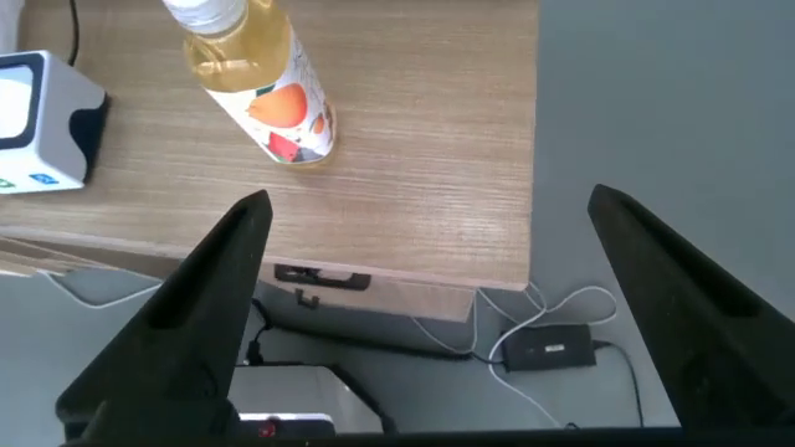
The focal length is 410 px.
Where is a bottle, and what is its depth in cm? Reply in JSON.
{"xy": [244, 50], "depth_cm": 23.3}
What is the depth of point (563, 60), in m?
1.215
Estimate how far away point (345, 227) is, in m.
0.351
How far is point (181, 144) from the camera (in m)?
0.391
